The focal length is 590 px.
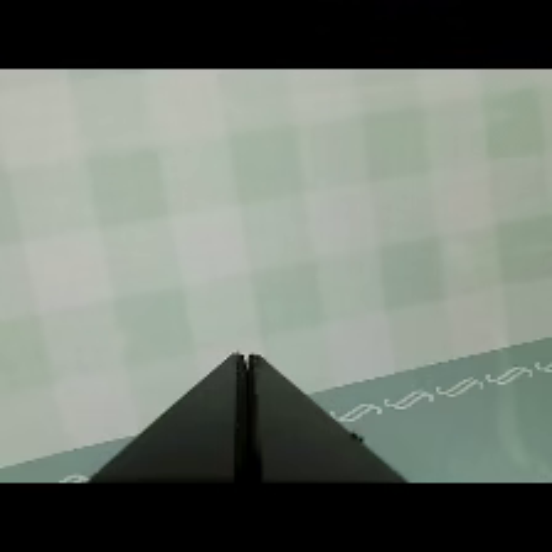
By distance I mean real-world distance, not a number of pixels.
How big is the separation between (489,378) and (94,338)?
0.243m

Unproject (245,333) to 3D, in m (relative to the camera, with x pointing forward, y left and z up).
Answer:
(0.342, 0.007, -0.028)

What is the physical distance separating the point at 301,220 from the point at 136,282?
0.327 feet

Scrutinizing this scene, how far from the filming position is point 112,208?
0.320 metres

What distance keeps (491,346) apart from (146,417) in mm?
217

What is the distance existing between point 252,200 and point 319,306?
7.3cm

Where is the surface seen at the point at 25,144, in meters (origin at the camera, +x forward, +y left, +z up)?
(0.308, 0.121, 0.074)

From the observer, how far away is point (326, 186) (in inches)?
13.44

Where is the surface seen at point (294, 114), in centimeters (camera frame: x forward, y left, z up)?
(33.4, -2.1, 9.7)

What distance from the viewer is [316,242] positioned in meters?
0.344

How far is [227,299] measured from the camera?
0.338 metres

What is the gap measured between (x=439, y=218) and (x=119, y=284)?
0.632 ft

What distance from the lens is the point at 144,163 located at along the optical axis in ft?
1.053

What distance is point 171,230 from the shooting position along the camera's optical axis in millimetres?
328

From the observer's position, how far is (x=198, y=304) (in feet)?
1.098

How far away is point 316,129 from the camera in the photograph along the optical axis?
0.337 metres

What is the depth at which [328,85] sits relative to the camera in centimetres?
33.6

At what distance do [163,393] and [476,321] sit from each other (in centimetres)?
19.6
